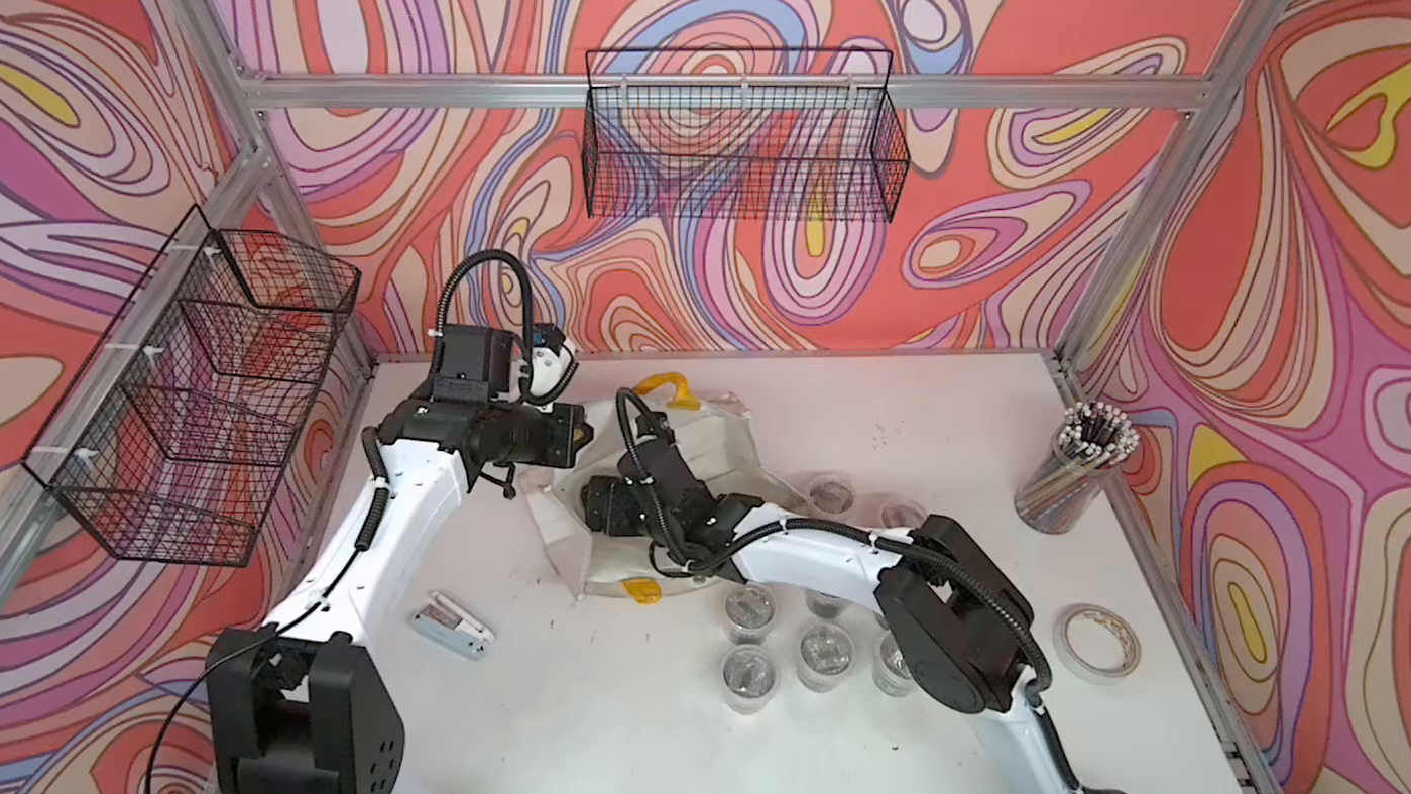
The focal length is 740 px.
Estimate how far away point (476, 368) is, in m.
0.647
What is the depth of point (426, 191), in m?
1.028
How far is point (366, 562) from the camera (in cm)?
48.5
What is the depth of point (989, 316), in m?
1.219
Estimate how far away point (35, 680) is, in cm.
63.3
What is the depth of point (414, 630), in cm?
91.1
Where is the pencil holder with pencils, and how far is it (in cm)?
(1091, 436), 92.4 cm
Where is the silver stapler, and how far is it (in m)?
(446, 625), 0.905 m
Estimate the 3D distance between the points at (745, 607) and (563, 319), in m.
0.573
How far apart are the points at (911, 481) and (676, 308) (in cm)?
45.4
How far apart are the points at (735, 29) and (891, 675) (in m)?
0.774
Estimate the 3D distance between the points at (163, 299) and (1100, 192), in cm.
116.7
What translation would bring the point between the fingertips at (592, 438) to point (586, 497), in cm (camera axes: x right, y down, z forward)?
-0.8, 6.9, 1.1
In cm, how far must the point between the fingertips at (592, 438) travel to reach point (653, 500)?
14.8
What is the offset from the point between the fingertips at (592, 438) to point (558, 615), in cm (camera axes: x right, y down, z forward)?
-5.5, 22.6, 9.1
